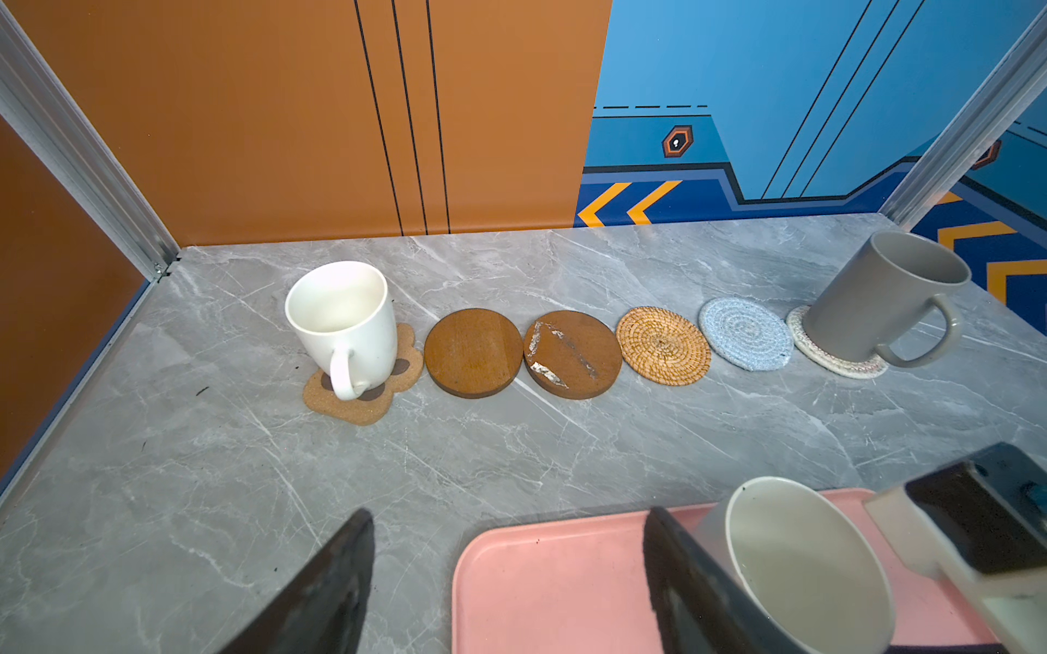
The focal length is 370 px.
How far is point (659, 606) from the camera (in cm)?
8.6
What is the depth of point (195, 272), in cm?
48.0
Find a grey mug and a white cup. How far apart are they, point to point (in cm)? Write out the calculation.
Grey mug: pixel (903, 273), depth ≈ 34.2 cm
White cup: pixel (336, 307), depth ≈ 35.0 cm
Offset in the image plane ≈ 53.3 cm
Depth offset = 35.0 - 34.2 = 0.8 cm
Straight-line distance = sqrt(offset in the image plane^2 + depth offset^2) = sqrt(53.3^2 + 0.8^2) = 53.3 cm
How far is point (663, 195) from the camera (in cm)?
59.1
